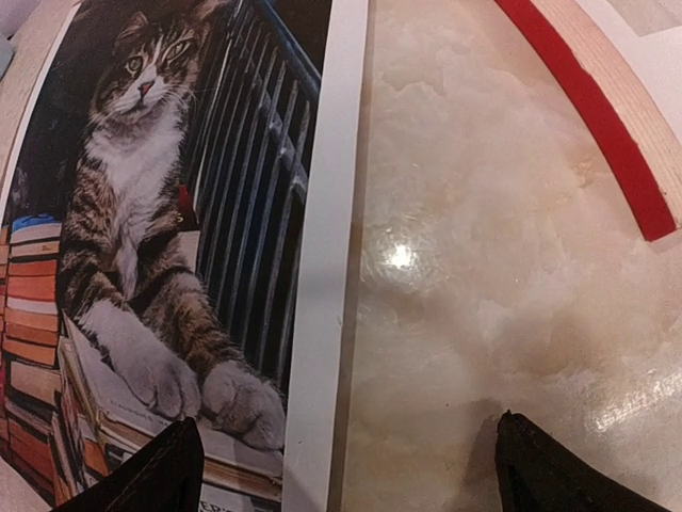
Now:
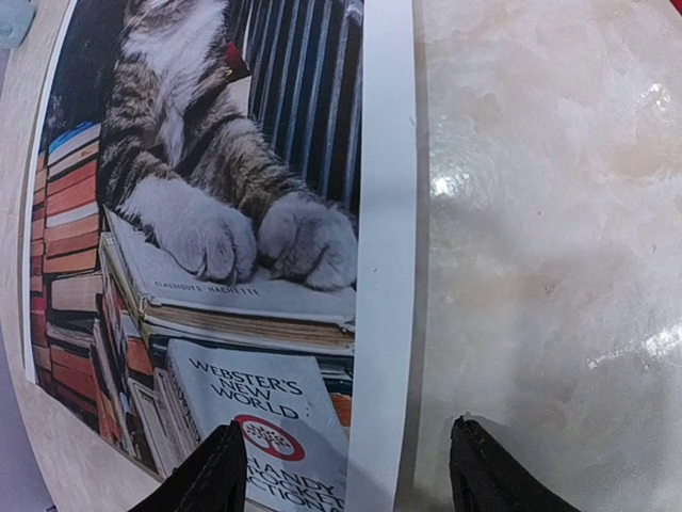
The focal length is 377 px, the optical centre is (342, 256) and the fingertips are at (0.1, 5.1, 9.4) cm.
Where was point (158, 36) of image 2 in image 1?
[118, 148]
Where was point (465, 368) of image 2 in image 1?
out of view
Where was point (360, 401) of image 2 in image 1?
out of view
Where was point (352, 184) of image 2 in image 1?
[283, 366]
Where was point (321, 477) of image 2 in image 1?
out of view
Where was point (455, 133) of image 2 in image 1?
[379, 326]
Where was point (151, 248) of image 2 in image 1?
[107, 368]
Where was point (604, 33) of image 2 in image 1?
[541, 227]
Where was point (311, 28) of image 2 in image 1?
[258, 194]
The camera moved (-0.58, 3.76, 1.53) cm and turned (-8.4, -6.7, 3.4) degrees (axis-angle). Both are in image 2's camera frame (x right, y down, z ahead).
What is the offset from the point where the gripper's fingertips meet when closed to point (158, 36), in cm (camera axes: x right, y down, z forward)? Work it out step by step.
Same point in image 1: (118, 148)
Lens distortion: too large to triangulate
Depth ~ 15.1 cm
Right of the camera ~ -9.2 cm
Down from the camera ~ -11.0 cm
From the fingertips = (right, down, depth) - fingertips = (-9.2, -11.0, 15.1) - (0.1, 5.1, 9.4) = (-9.3, -16.1, 5.7) cm
Between the fingers? no
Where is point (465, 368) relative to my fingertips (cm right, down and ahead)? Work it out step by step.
Same point in image 1: out of view, so can't triangulate
Depth ~ 9.6 cm
Right of the camera ~ 3.3 cm
Down from the camera ~ 3.0 cm
From the fingertips = (right, down, depth) - fingertips = (3.3, 3.0, 9.6) - (0.1, 5.1, 9.4) = (3.2, -2.1, 0.2) cm
Between the fingers? maybe
